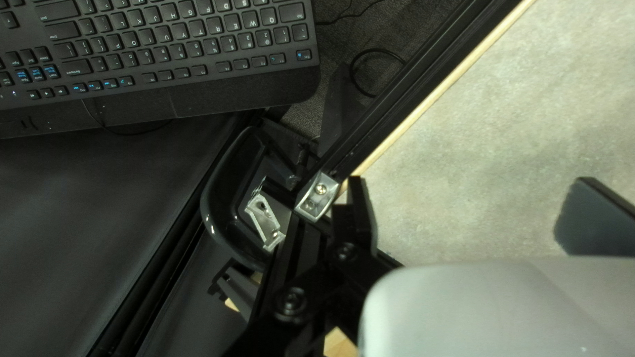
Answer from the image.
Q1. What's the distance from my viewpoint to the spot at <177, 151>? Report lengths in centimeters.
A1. 81.8 cm.

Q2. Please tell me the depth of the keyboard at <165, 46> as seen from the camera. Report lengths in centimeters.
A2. 37.7 cm.

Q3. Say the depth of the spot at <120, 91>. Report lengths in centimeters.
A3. 40.8 cm.

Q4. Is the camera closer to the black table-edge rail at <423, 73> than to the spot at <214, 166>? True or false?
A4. True.

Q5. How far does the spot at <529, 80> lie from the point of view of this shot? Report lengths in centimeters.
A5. 21.2 cm.

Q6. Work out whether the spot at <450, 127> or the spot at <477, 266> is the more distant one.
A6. The spot at <450, 127>.

